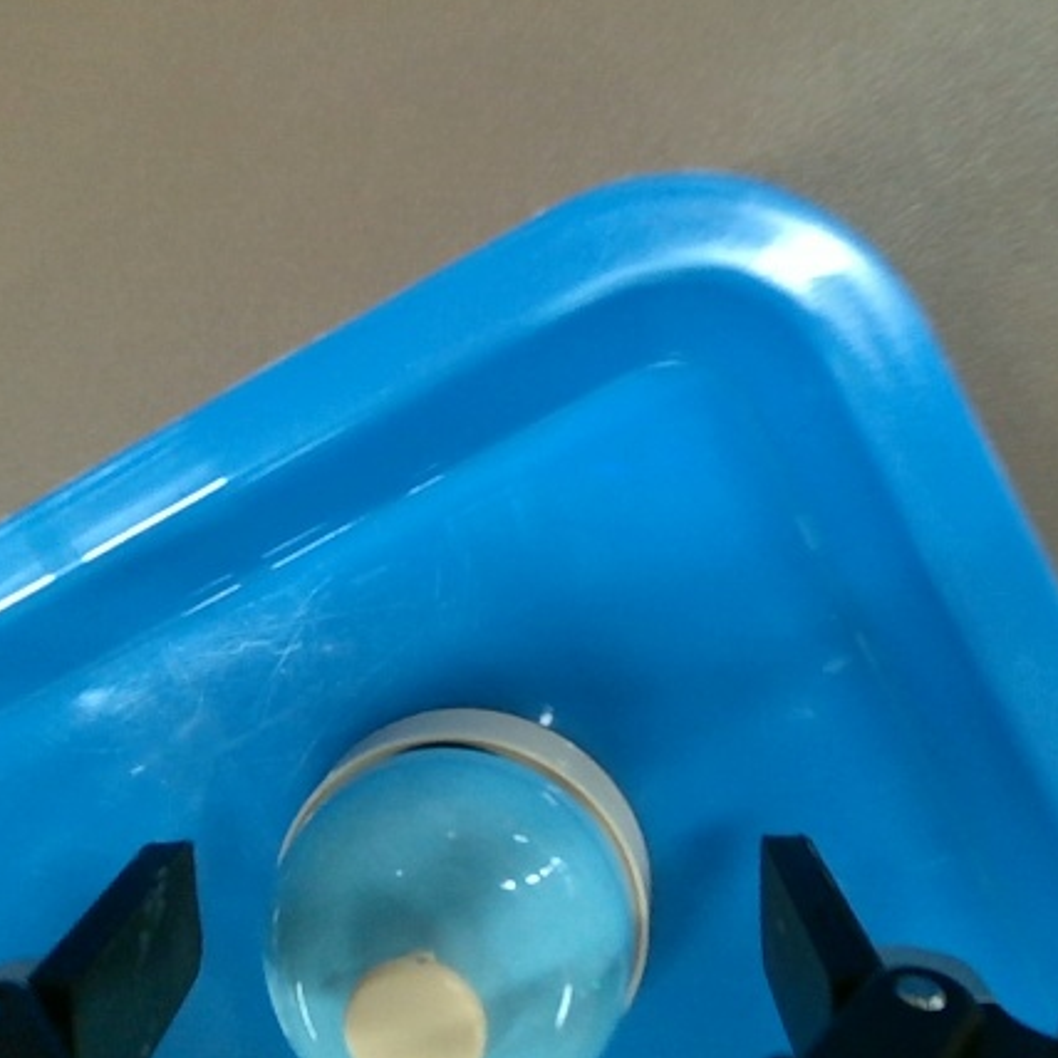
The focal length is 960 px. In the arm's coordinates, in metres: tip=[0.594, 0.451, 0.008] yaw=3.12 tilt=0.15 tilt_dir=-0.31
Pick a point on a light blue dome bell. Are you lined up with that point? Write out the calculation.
Light blue dome bell: at (462, 913)
Where the gripper would land: (477, 855)
Error right in the picture ≈ 0.003 m
Error up in the picture ≈ 0.004 m
Picture right, in the arm's axes = (cos(yaw), sin(yaw)) = (cos(3.12), sin(3.12)) = (-1.000, 0.022)
Picture up, in the arm's axes = (-sin(yaw), cos(yaw)) = (-0.022, -1.000)
Move = error right × picture right + error up × picture up = 0.003 × (-1.000, 0.022) + 0.004 × (-0.022, -1.000) = (-0.003, -0.004) m
Target = tip + move = (0.594, 0.451) + (-0.003, -0.004) = (0.591, 0.447) m
Distance to move = √((-0.003)² + (-0.004)²) = 0.005 m
Lined up (within 0.02 m)? 0.005 < 0.02, so yes
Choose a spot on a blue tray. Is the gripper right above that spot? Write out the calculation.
Blue tray: at (734, 219)
Where the gripper would land: (477, 855)
Error right in the picture ≈ 0.041 m
Error up in the picture ≈ 0.101 m
Picture right, in the arm's axes = (cos(yaw), sin(yaw)) = (cos(3.12), sin(3.12)) = (-1.000, 0.022)
Picture up, in the arm's axes = (-sin(yaw), cos(yaw)) = (-0.022, -1.000)
Move = error right × picture right + error up × picture up = 0.041 × (-1.000, 0.022) + 0.101 × (-0.022, -1.000) = (-0.043, -0.100) m
Target = tip + move = (0.594, 0.451) + (-0.043, -0.100) = (0.551, 0.351) m
Distance to move = √((-0.043)² + (-0.100)²) = 0.109 m
Lined up (within 0.02 m)? 0.109 ≥ 0.02, so no
